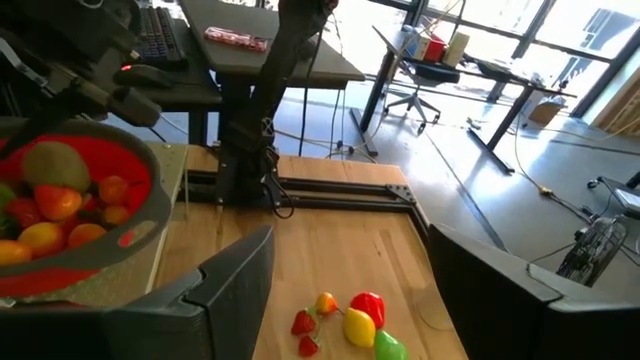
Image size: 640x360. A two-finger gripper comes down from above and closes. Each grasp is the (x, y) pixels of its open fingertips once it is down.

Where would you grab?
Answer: [[324, 328], [329, 291]]

